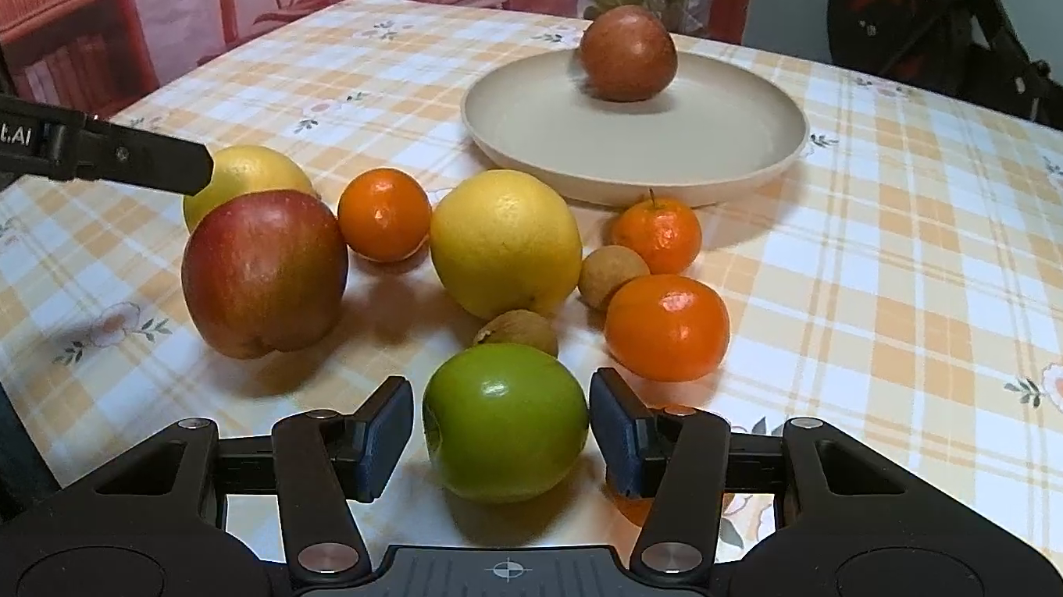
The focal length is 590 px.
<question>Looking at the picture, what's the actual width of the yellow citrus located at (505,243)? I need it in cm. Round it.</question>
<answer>5 cm.</answer>
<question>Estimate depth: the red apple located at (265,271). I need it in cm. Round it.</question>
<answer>19 cm.</answer>
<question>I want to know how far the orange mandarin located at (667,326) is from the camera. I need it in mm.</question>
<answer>182 mm.</answer>
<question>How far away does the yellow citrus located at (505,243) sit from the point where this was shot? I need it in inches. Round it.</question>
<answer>8 in.</answer>
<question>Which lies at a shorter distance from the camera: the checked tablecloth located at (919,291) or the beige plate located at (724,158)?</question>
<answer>The checked tablecloth.</answer>
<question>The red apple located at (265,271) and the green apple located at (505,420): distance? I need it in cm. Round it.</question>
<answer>11 cm.</answer>
